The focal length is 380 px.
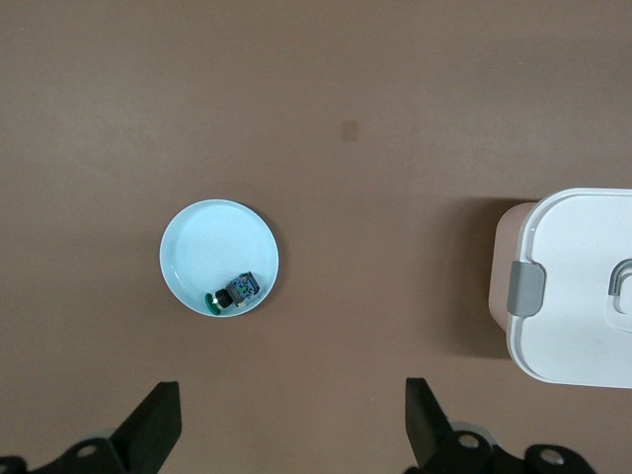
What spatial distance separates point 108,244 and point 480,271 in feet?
1.959

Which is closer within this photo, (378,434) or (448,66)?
(448,66)

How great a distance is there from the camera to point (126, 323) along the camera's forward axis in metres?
0.633

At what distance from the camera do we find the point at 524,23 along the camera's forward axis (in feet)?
1.795

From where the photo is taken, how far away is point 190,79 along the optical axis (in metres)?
0.572

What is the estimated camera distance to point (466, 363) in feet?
2.054

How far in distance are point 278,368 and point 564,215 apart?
1.541ft

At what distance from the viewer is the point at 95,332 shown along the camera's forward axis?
2.091 ft

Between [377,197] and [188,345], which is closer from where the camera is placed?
[377,197]

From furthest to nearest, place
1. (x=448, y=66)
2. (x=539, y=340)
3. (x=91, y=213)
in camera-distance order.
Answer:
1. (x=91, y=213)
2. (x=448, y=66)
3. (x=539, y=340)

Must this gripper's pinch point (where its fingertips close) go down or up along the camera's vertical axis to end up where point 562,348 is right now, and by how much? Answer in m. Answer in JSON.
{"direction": "down", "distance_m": 0.068}

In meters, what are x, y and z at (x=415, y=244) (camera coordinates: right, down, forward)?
(0.151, 0.005, 0.600)

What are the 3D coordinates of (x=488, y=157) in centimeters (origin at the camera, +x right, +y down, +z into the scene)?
(25.6, -12.7, 57.7)

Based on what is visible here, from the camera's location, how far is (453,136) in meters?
0.574

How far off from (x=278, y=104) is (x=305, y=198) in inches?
5.80

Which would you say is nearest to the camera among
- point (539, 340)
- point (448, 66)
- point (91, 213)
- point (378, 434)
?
point (539, 340)

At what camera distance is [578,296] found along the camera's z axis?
450mm

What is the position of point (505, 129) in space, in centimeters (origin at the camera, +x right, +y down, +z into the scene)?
(27.9, -16.7, 57.0)

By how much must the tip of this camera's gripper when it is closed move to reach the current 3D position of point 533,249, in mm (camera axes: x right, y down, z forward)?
(261, -53, 279)

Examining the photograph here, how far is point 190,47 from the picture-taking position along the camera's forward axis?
1.855ft

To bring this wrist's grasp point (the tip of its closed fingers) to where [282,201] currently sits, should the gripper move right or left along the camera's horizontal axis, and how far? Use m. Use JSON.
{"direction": "left", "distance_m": 0.046}

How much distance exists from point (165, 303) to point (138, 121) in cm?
29.0

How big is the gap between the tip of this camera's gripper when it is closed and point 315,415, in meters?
0.537

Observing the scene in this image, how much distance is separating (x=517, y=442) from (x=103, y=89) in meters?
0.883

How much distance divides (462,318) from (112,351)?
585 mm

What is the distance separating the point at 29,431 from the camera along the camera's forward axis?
0.667 m

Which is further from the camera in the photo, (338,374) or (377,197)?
(338,374)
